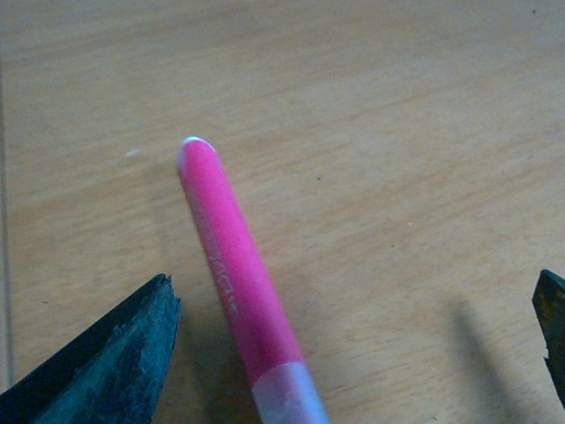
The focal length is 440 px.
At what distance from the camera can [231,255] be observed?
0.429ft

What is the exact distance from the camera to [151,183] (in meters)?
0.169

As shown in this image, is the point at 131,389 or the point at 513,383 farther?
the point at 513,383

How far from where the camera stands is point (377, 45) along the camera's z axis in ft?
0.775

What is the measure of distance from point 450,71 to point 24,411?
0.724ft

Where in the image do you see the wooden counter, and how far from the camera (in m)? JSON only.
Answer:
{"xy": [419, 90], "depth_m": 0.206}

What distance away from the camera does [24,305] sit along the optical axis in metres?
0.136

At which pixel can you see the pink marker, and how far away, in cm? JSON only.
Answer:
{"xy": [233, 278], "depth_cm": 12.6}

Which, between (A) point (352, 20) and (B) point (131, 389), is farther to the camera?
(A) point (352, 20)

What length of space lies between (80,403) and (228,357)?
0.058 meters

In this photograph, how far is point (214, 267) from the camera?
13.4 cm

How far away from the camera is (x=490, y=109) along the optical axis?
0.637 feet

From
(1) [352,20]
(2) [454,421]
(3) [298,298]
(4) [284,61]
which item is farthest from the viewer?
(1) [352,20]

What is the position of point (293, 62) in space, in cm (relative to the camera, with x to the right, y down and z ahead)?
(0.6, -7.7, 22.5)

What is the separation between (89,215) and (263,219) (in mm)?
62

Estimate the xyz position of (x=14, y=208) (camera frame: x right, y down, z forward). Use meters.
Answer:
(-0.097, -0.001, 0.163)

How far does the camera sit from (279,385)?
10.4 centimetres

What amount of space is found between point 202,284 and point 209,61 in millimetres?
135

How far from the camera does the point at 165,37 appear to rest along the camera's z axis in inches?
9.70
